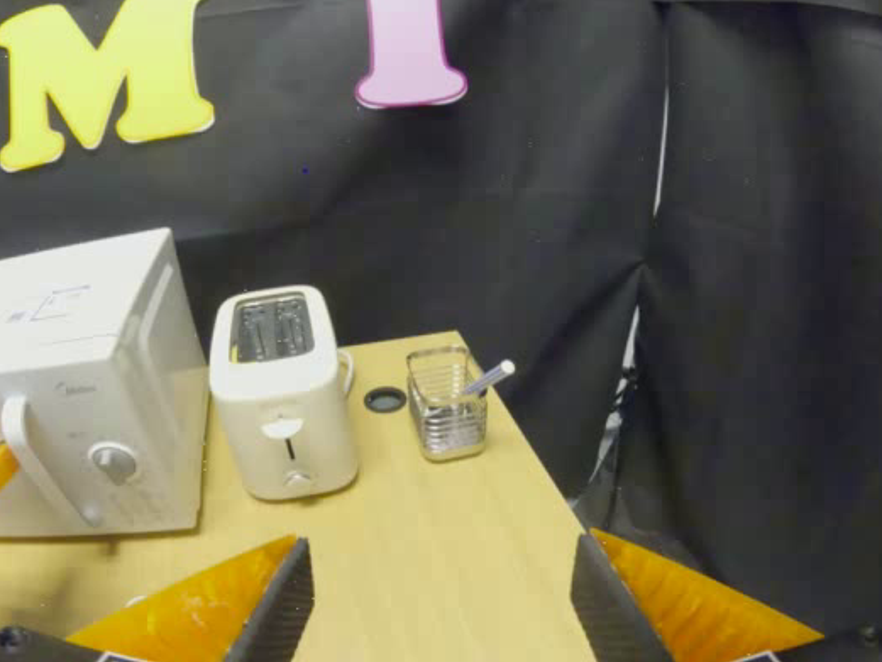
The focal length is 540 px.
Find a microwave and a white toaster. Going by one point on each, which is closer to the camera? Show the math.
Microwave: pixel (31, 351), depth ≈ 34.6 cm
White toaster: pixel (278, 371), depth ≈ 47.0 cm
Compare the depths: 34.6 < 47.0
Closer to the camera: microwave
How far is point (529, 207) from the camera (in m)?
0.877
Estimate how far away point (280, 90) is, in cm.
70.1
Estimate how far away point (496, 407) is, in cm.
66.2
